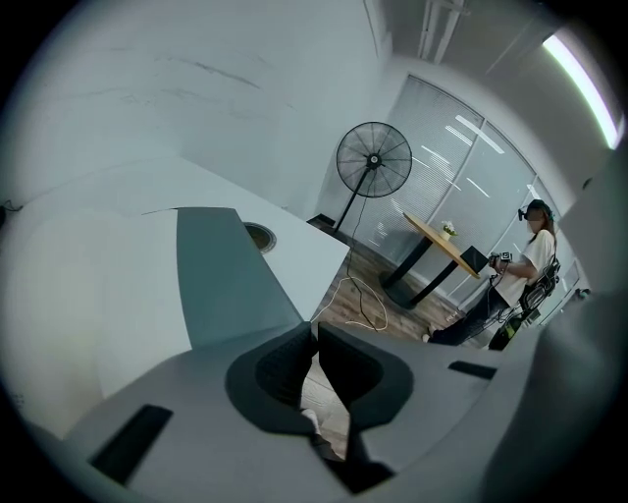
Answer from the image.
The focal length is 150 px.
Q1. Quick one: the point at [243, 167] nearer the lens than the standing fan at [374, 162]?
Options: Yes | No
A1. Yes

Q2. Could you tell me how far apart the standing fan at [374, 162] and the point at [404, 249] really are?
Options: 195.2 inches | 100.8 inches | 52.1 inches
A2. 52.1 inches

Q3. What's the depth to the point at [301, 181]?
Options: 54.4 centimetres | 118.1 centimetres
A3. 118.1 centimetres

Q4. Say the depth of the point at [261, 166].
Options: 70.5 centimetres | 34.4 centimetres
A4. 70.5 centimetres

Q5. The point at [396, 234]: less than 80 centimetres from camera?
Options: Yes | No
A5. No

